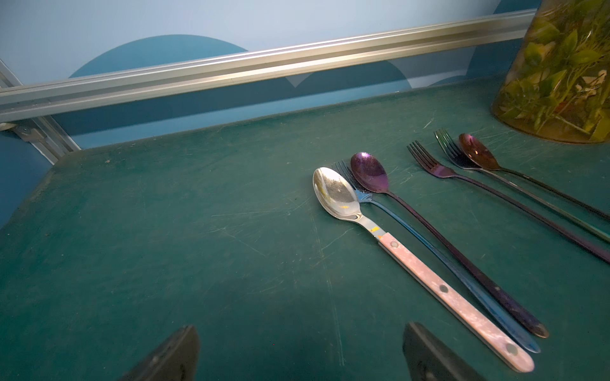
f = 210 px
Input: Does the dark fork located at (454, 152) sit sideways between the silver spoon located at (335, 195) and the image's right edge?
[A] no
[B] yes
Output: B
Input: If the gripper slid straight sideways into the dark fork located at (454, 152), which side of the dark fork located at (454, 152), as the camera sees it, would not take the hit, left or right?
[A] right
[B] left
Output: A
